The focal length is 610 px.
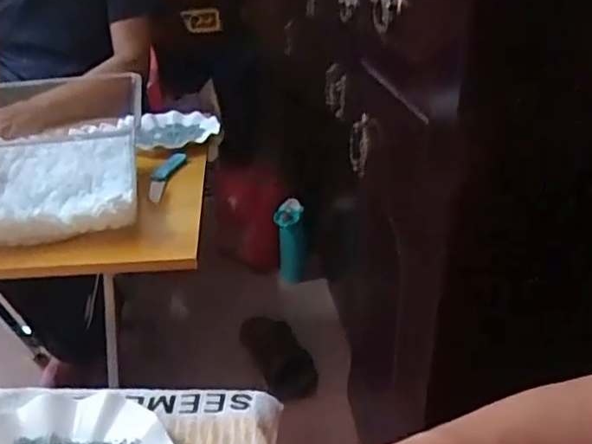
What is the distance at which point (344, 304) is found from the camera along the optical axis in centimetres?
172.7

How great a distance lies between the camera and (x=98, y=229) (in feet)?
2.427

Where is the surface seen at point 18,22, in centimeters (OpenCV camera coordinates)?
(-60.6, -43.2, 130.9)

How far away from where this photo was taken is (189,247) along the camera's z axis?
0.768 metres

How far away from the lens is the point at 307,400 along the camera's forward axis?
6.032 feet

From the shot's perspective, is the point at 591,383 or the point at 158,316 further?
the point at 158,316

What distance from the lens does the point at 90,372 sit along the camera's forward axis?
49.53 inches

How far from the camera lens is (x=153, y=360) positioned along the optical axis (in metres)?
1.737

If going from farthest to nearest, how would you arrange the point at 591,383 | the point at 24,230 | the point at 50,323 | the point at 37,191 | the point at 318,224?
the point at 318,224, the point at 50,323, the point at 37,191, the point at 24,230, the point at 591,383

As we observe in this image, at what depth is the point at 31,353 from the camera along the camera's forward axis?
127.0cm

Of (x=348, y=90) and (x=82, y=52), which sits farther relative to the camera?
(x=82, y=52)

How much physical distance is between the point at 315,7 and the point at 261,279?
2.423 feet

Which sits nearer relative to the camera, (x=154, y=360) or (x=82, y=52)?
(x=82, y=52)

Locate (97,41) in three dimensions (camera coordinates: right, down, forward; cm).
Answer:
(-47.5, -42.9, 144.3)

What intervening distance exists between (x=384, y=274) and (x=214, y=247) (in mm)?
469

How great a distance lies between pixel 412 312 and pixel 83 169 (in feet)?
3.809

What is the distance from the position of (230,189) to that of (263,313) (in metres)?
0.405

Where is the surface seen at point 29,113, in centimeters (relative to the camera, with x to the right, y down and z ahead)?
(-49.1, -19.8, 109.9)

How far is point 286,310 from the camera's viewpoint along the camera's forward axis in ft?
5.772

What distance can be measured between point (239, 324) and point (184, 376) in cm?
23.4

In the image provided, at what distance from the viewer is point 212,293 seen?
5.486 feet

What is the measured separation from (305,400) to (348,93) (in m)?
1.048

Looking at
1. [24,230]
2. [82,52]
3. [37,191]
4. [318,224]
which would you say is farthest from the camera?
[318,224]
